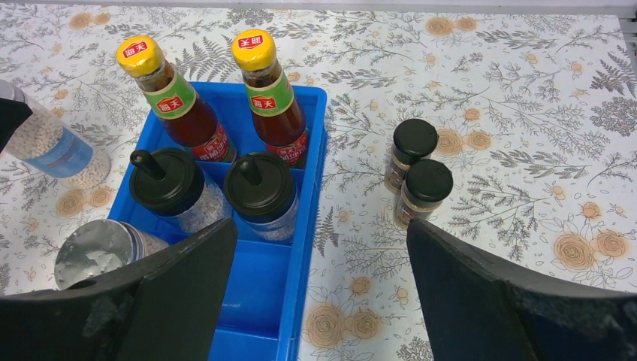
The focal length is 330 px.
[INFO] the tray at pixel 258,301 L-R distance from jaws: Left 67 millimeters.
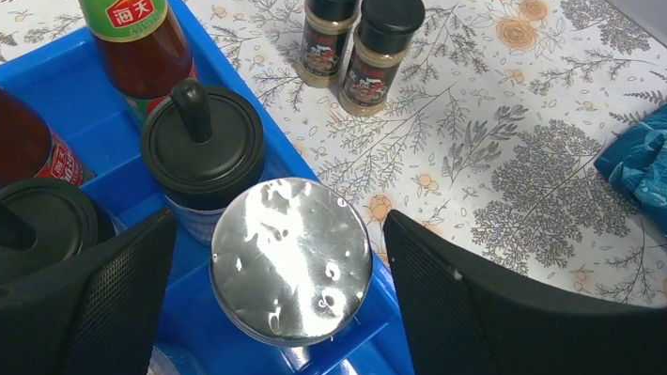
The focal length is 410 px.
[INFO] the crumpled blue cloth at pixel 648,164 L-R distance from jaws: Right 284 millimeters.
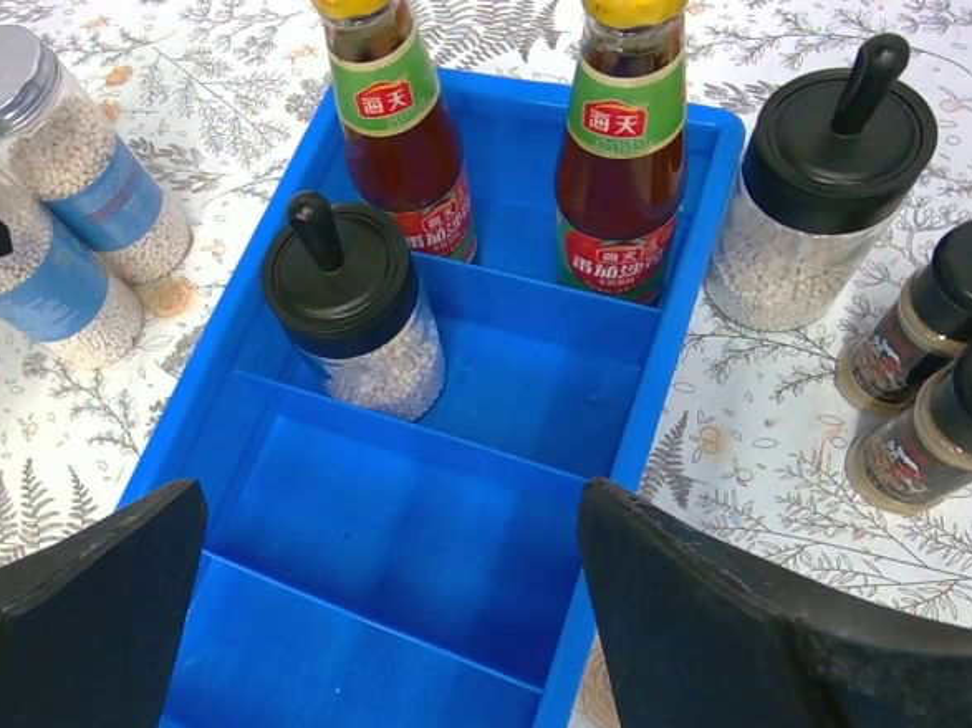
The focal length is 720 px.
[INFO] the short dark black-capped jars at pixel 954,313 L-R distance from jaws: Right 199 millimeters.
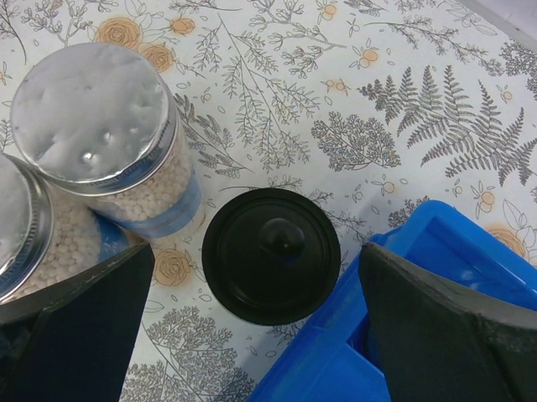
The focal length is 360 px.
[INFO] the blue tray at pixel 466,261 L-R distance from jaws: Right 121 millimeters.
